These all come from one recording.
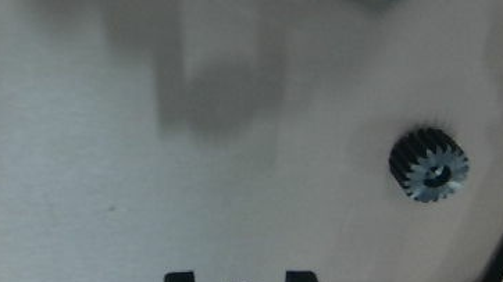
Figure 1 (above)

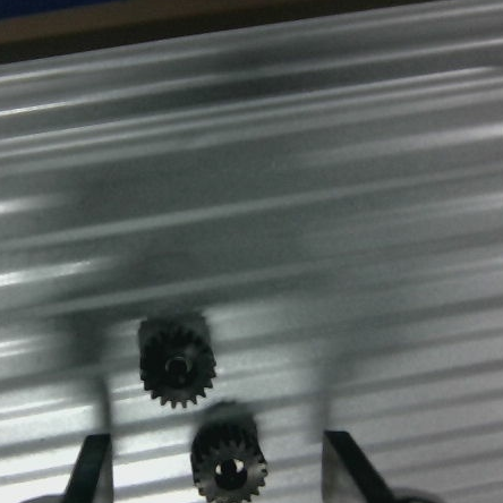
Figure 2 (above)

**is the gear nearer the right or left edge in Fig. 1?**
Right.

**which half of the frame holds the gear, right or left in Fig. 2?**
Left.

